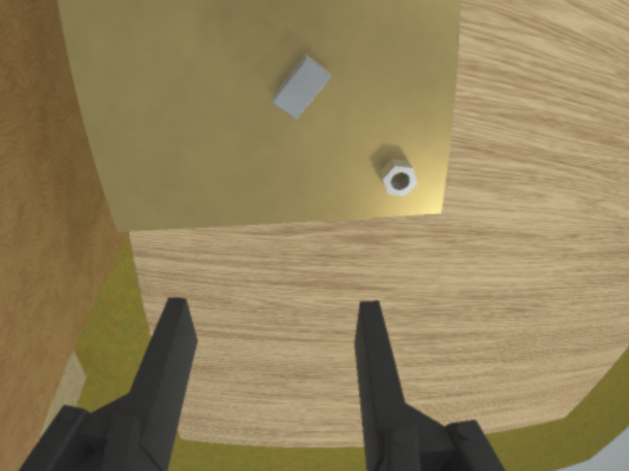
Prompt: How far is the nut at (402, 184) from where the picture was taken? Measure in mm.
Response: 405 mm.

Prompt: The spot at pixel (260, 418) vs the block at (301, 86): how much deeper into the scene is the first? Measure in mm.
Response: 367 mm.

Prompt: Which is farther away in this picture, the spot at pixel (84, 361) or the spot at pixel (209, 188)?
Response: The spot at pixel (84, 361).

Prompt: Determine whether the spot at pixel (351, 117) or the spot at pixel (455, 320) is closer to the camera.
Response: The spot at pixel (351, 117).

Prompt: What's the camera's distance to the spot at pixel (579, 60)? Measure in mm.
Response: 334 mm.

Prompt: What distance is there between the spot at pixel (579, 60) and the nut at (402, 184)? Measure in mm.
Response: 242 mm.

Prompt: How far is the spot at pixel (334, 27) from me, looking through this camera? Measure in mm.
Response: 316 mm.

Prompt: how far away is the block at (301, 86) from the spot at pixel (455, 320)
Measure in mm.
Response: 402 mm.

